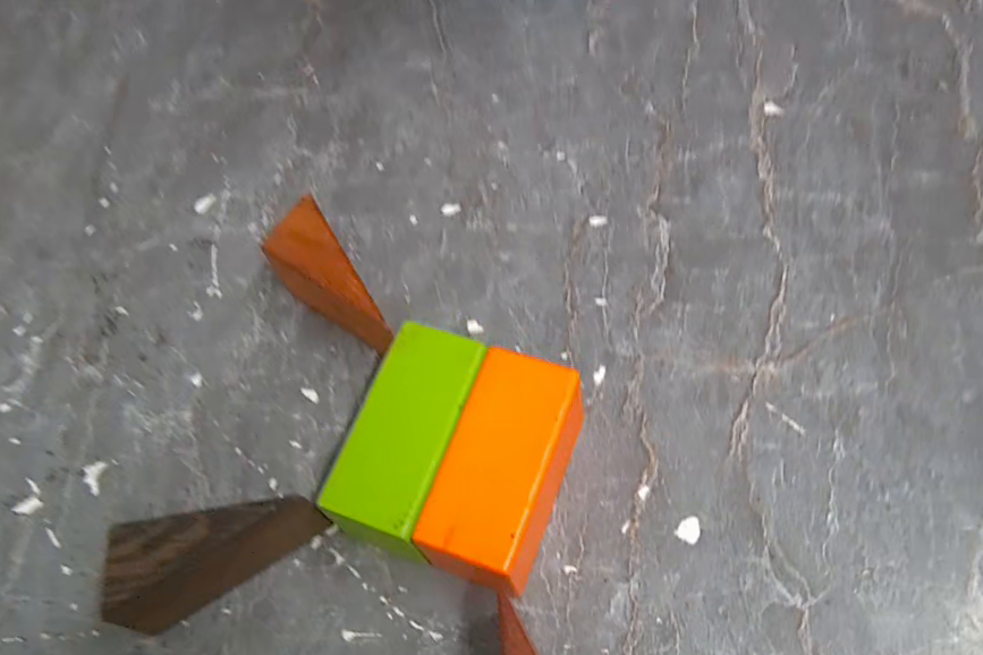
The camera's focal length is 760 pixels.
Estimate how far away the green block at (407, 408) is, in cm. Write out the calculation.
Physical size ≈ 6.3 cm
Edge pixels: (367, 540), (432, 328)
Size in the image = sqrt((432 - 367)^2 + (540 - 328)^2) = 222 px
Distance from the camera = focal length * physical size / size in the image = 760 * 6.3 / 222 = 21.6 cm
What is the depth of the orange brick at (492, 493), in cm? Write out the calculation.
Physical size ≈ 6.2 cm
Edge pixels: (463, 575), (541, 360)
Size in the image = sqrt((541 - 463)^2 + (575 - 360)^2) = 229 px
Distance from the camera = focal length * physical size / size in the image = 760 * 6.2 / 229 = 20.6 cm
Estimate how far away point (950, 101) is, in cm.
27.6
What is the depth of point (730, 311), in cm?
25.4
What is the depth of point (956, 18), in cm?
29.1
